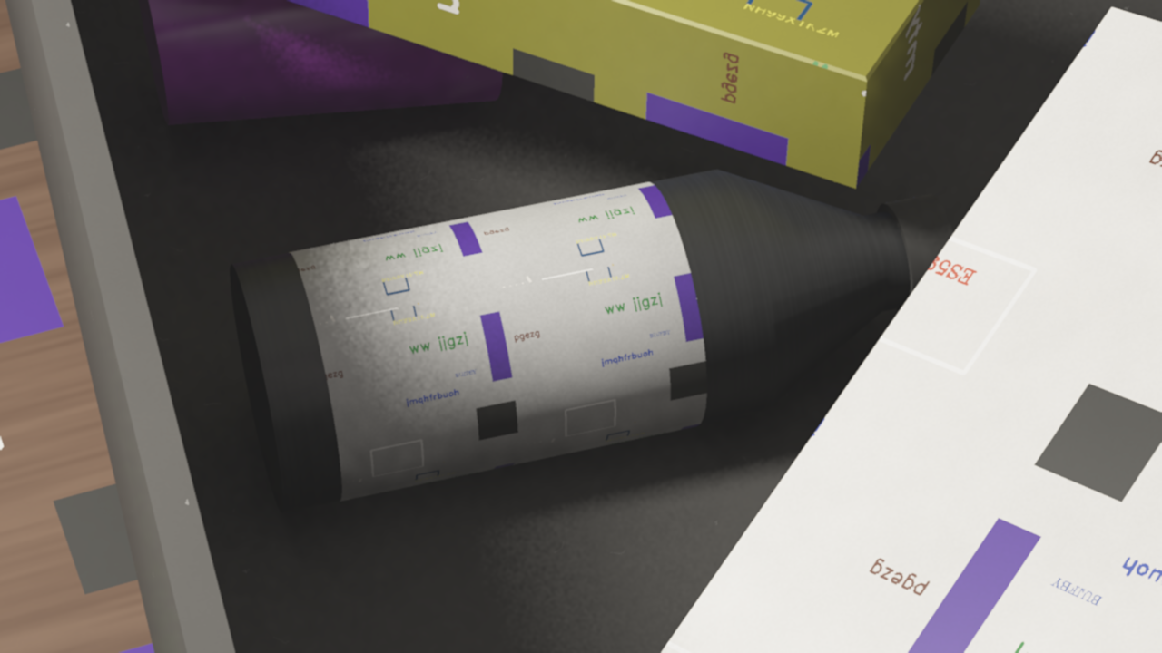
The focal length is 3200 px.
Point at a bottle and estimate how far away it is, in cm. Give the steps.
Pixel: (556, 326)
Endpoints: (576, 196), (626, 440)
Apparent span = sqrt((626 - 576)**2 + (440 - 196)**2) = 249 px
True span ~ 6.4 cm
Distance = focal length * true span / apparent span = 3200 * 6.4 / 249 = 82.2 cm
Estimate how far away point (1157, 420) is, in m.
0.719
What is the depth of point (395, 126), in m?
0.940
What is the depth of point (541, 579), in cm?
81.1
